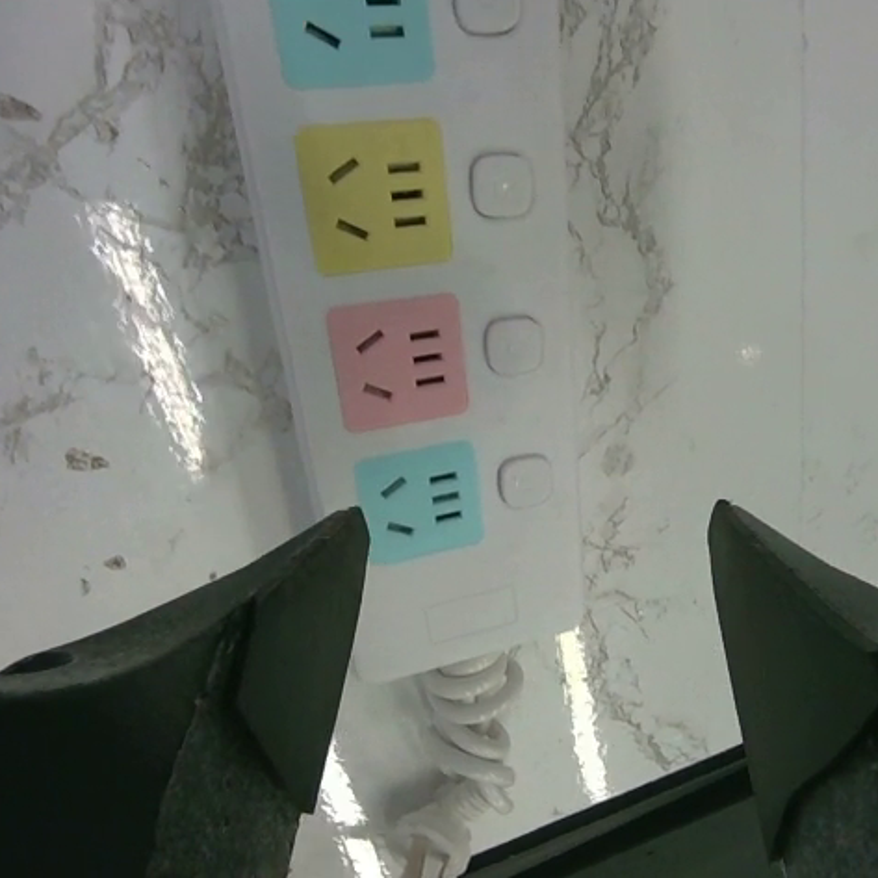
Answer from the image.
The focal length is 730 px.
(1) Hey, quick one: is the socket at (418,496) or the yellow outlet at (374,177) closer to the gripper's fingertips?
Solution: socket
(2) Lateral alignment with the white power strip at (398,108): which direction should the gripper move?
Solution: left
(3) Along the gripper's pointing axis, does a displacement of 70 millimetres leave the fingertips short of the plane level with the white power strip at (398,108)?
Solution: Yep
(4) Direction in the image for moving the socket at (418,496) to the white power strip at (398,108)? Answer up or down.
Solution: up
